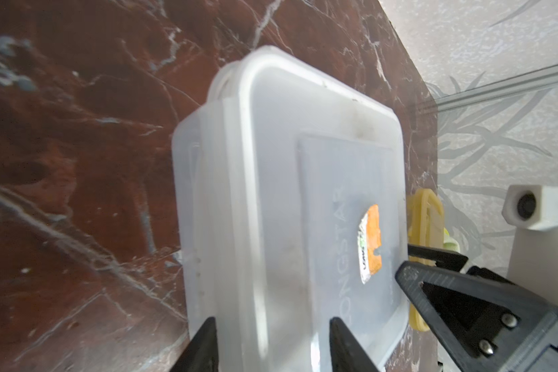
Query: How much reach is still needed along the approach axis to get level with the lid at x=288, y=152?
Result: 2.9 centimeters
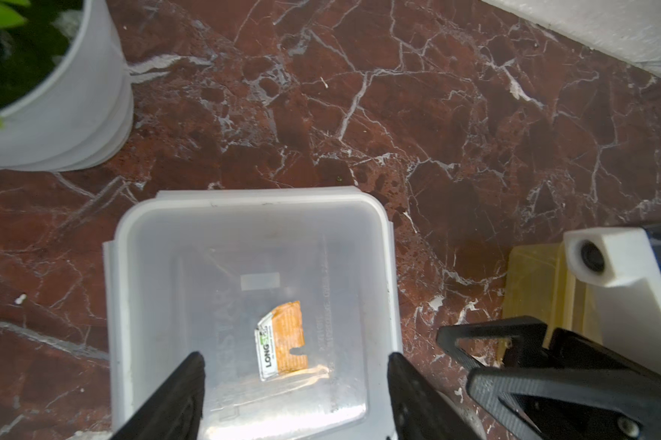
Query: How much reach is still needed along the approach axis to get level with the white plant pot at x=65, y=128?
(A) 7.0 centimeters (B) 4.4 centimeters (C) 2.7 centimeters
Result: (A) 7.0 centimeters
